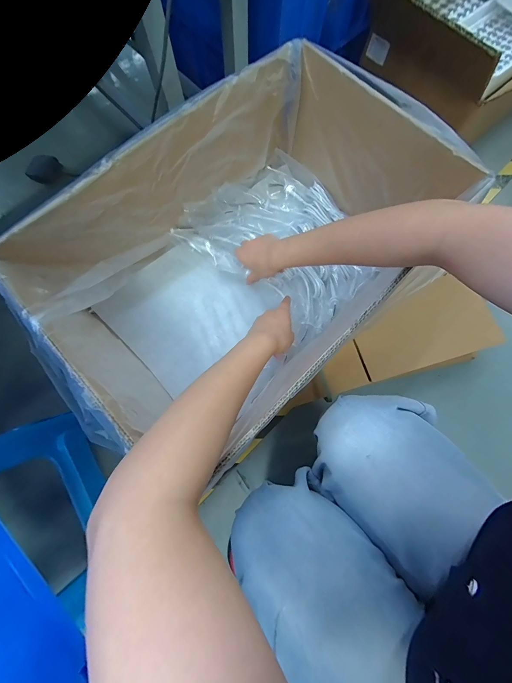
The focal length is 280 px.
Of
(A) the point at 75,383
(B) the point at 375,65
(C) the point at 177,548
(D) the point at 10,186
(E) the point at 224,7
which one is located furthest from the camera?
(D) the point at 10,186

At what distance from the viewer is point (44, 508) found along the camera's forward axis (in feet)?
2.289

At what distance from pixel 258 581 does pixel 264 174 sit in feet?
2.102

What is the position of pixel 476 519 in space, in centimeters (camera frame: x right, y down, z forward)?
(24.0, 18.8, 32.6)

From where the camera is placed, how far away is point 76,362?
0.292 meters

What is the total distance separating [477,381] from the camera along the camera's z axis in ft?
2.437

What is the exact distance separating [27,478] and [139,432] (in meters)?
0.622

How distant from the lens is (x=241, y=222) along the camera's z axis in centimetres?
53.2

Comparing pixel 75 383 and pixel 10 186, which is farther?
pixel 10 186

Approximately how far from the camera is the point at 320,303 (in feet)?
1.691

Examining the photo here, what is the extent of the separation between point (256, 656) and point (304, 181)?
637 millimetres

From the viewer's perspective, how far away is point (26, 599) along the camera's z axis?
0.249 metres

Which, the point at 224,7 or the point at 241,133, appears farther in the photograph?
the point at 224,7

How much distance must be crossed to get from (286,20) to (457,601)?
88.4cm

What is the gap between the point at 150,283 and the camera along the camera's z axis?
50.9 centimetres

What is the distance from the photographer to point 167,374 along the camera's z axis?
19.94 inches

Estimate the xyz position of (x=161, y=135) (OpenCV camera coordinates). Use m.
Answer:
(-0.125, -0.276, 0.340)

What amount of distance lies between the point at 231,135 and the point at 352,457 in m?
0.493

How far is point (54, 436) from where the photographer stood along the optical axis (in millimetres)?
548

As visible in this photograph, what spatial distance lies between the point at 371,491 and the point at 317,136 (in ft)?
1.789

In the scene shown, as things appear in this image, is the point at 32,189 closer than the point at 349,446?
No

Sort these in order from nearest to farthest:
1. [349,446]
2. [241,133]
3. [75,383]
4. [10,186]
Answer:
[75,383], [349,446], [241,133], [10,186]

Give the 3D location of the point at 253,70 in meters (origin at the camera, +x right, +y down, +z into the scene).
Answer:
(-0.004, -0.387, 0.353)
